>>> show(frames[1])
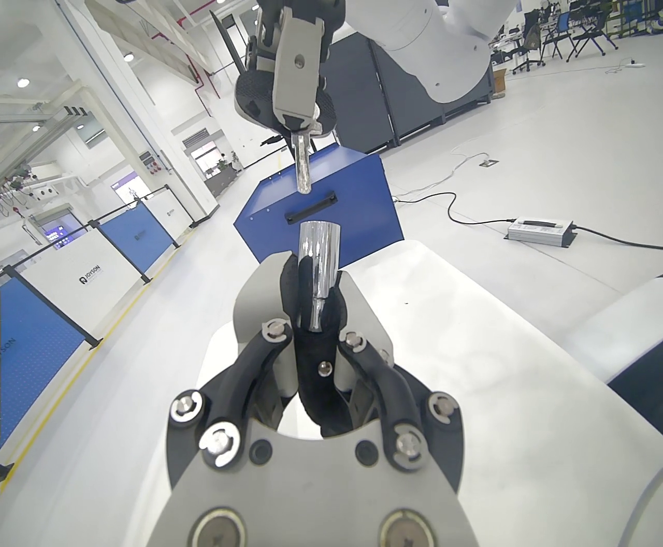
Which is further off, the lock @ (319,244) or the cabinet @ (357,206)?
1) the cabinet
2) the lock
1
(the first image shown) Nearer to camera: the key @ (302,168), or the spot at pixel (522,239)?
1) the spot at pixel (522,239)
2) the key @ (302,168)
2
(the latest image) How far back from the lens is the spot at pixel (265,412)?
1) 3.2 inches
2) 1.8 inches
1
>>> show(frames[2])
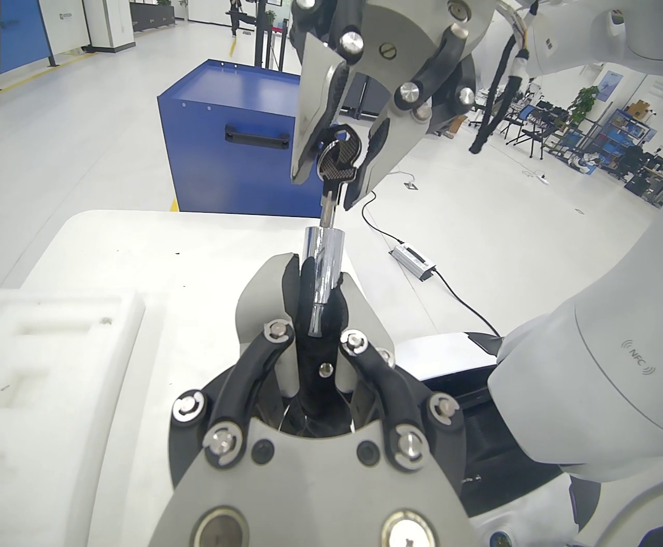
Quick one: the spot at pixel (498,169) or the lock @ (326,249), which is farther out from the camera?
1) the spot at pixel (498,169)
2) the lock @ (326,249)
1
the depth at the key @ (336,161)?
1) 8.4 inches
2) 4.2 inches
2
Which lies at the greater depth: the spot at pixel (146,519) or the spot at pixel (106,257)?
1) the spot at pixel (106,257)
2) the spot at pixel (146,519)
1
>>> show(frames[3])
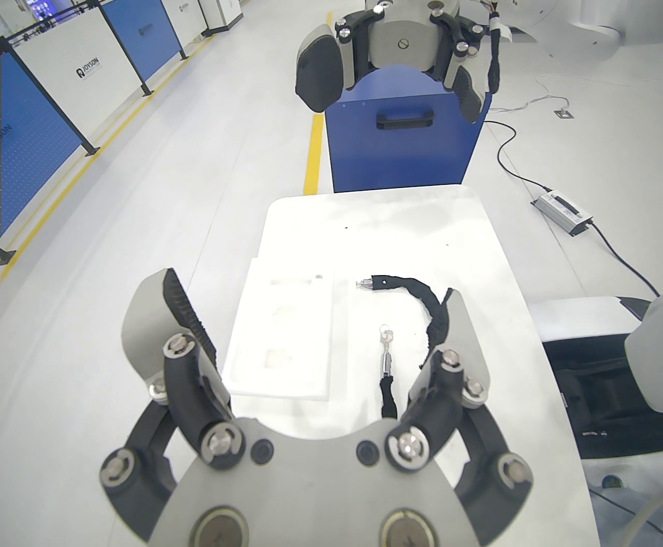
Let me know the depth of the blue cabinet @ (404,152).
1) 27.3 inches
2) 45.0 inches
1
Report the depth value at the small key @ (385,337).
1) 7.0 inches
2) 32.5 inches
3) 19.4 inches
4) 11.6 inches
3
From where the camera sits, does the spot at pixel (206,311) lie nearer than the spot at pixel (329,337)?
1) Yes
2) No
2
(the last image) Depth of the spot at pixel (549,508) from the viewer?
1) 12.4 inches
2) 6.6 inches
1
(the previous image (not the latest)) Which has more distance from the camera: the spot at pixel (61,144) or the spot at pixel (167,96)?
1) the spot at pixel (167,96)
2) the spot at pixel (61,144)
2
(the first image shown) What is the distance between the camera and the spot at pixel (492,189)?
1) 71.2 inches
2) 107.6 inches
1
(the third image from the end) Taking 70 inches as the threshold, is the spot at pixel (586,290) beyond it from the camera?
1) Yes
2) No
2
